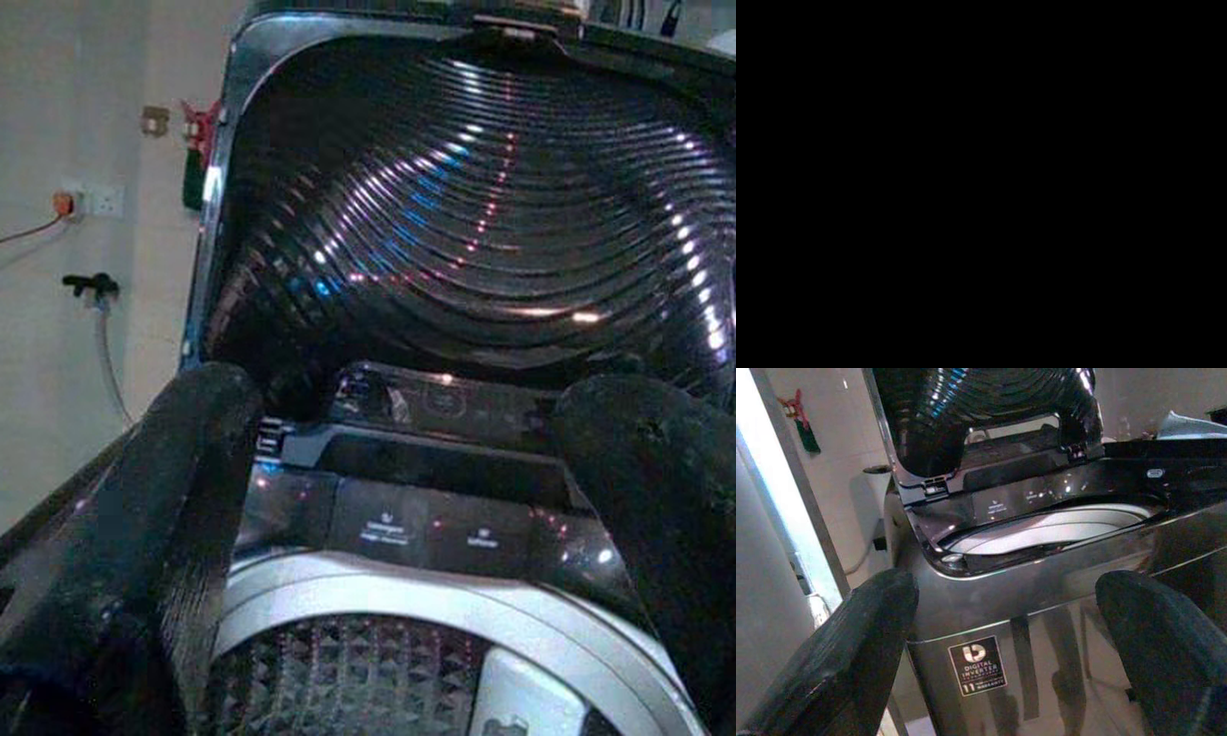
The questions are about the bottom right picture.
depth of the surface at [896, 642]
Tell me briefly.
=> The range from the camera to the surface at [896, 642] is 8.2 cm.
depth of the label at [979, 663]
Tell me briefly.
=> The range from the camera to the label at [979, 663] is 33.3 cm.
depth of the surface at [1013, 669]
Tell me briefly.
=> The range from the camera to the surface at [1013, 669] is 34.7 cm.
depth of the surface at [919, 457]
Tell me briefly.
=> The range from the camera to the surface at [919, 457] is 58.1 cm.
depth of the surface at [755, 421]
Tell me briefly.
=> The range from the camera to the surface at [755, 421] is 22.2 cm.
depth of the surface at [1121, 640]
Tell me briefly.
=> The range from the camera to the surface at [1121, 640] is 9.0 cm.
